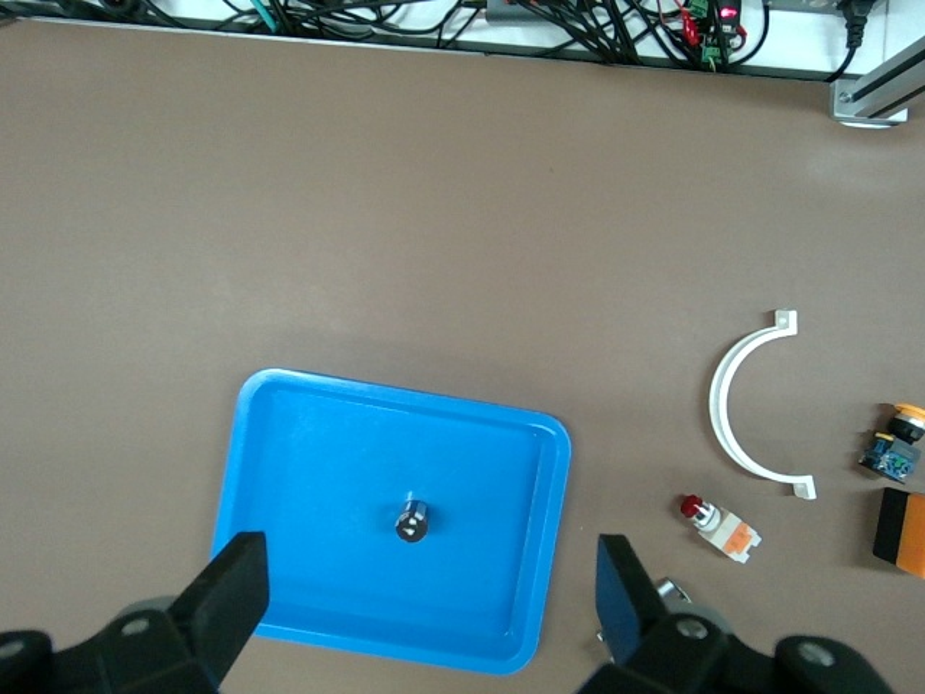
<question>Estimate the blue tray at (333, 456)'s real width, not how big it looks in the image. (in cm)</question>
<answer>33.0cm</answer>
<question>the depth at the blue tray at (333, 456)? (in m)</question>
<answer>0.576m</answer>
